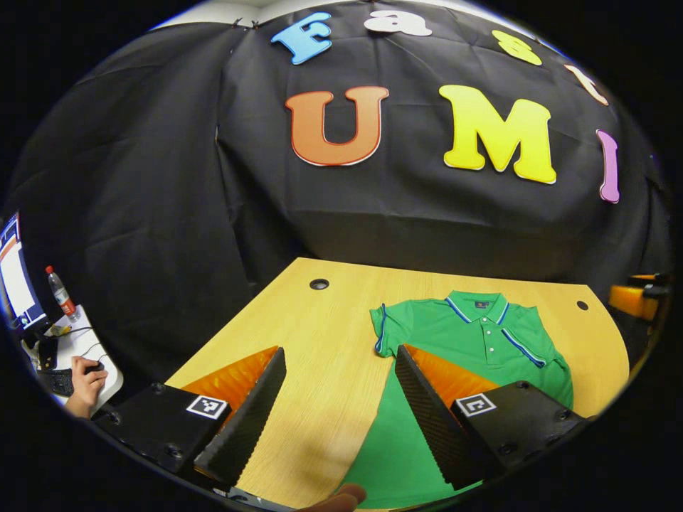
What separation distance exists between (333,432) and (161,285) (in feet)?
2.17

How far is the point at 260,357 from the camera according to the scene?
0.13m

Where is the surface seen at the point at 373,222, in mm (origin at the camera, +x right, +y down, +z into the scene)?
(90, -110, 637)

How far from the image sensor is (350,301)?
1.775 ft

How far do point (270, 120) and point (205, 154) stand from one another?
236mm

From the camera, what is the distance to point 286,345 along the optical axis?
397mm

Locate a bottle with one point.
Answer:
[62,293]

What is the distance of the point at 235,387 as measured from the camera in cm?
8.7

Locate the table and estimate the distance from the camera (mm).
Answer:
[324,334], 430 mm

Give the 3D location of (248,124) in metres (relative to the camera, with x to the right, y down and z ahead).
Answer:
(-0.296, -0.479, 0.567)

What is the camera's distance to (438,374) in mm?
100

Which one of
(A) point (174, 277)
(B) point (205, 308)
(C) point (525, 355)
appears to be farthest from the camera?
(B) point (205, 308)

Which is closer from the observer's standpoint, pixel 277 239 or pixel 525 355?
pixel 525 355

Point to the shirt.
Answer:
(480, 341)

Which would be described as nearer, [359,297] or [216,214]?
[359,297]

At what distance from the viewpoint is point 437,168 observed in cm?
52.3

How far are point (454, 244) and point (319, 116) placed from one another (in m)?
0.58

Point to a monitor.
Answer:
(14, 274)

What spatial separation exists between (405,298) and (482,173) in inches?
16.97

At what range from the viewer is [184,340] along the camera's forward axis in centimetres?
63.2

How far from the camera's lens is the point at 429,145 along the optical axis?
51.0 centimetres
